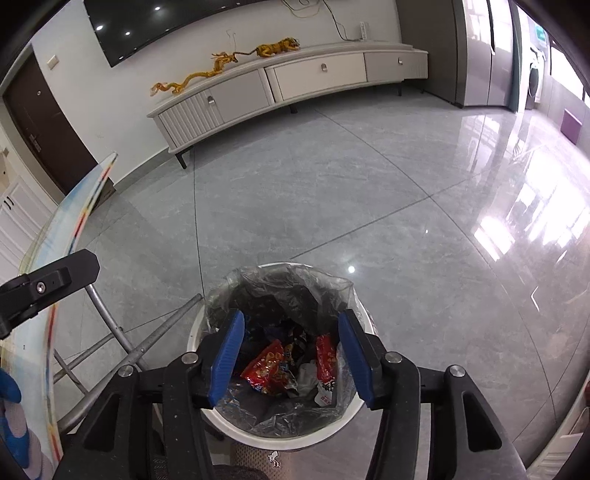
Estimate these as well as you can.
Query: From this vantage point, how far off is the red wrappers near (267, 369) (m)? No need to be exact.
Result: roughly 0.31 metres
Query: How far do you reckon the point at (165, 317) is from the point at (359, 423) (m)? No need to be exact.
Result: roughly 0.63 metres
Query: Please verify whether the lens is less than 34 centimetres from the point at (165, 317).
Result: no
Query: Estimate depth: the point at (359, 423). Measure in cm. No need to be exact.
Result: roughly 38 centimetres
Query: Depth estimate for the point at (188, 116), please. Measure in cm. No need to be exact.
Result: roughly 91 centimetres
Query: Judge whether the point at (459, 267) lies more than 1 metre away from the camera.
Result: no
